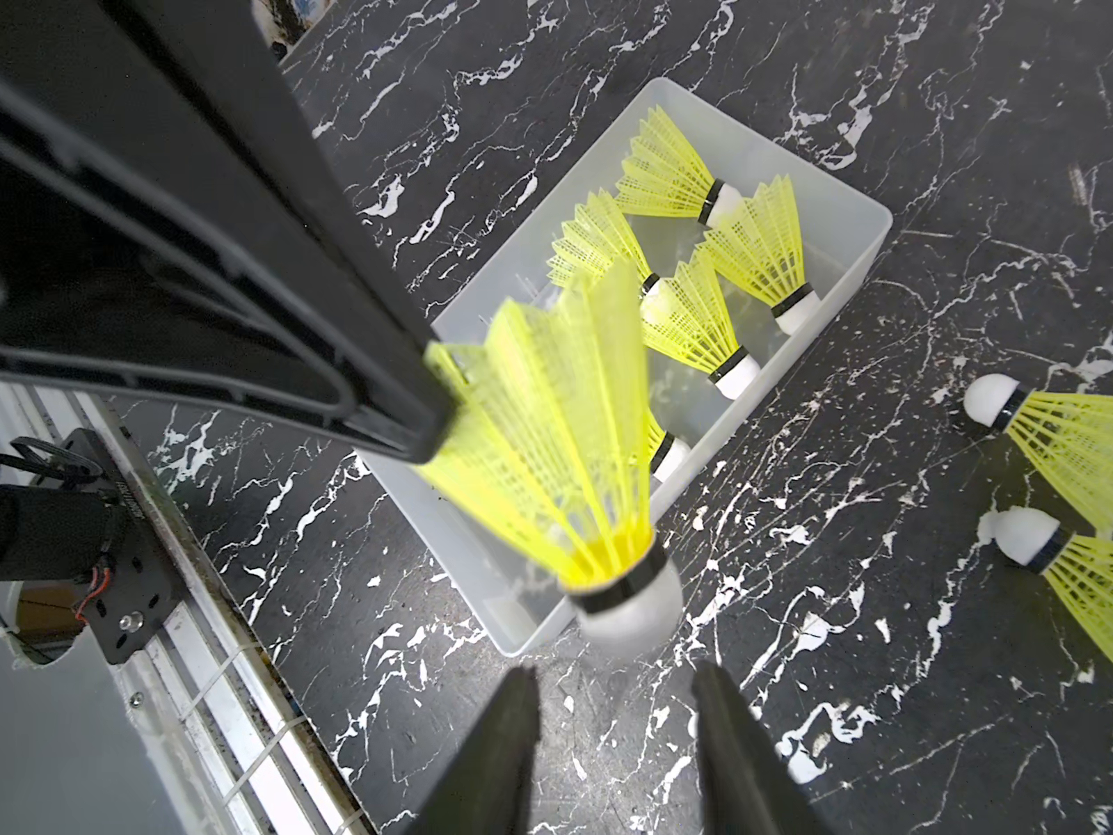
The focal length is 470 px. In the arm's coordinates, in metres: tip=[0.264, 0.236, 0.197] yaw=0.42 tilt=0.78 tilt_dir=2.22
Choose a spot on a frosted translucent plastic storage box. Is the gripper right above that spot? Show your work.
Frosted translucent plastic storage box: pixel (514, 598)
Spot straight below the gripper: (690, 615)
Offset right in the picture ≈ -0.108 m
Offset up in the picture ≈ 0.006 m
Picture right, in the arm's axes = (cos(yaw), sin(yaw)) = (cos(0.42), sin(0.42)) = (0.913, 0.408)
Picture up, in the arm's axes = (-sin(yaw), cos(yaw)) = (-0.408, 0.913)
Move = offset right × picture right + offset up × picture up = -0.108 × (0.913, 0.408) + 0.006 × (-0.408, 0.913) = (-0.101, -0.039) m
Goal = tip + move = (0.264, 0.236) + (-0.101, -0.039) = (0.163, 0.197) m
Distance to move = √((-0.101)² + (-0.039)²) = 0.108 m
Lined up (within 0.02 m)? 0.108 ≥ 0.02, so no
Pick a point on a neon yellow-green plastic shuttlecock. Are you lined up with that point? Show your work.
Neon yellow-green plastic shuttlecock: pixel (667, 186)
Spot straight below the gripper: (690, 615)
Offset right in the picture ≈ -0.001 m
Offset up in the picture ≈ 0.237 m
Picture right, in the arm's axes = (cos(yaw), sin(yaw)) = (cos(0.42), sin(0.42)) = (0.913, 0.408)
Picture up, in the arm's axes = (-sin(yaw), cos(yaw)) = (-0.408, 0.913)
Move = offset right × picture right + offset up × picture up = -0.001 × (0.913, 0.408) + 0.237 × (-0.408, 0.913) = (-0.098, 0.216) m
Goal = tip + move = (0.264, 0.236) + (-0.098, 0.216) = (0.166, 0.452) m
Distance to move = √((-0.098)² + 0.216²) = 0.237 m
Lined up (within 0.02 m)? 0.237 ≥ 0.02, so no
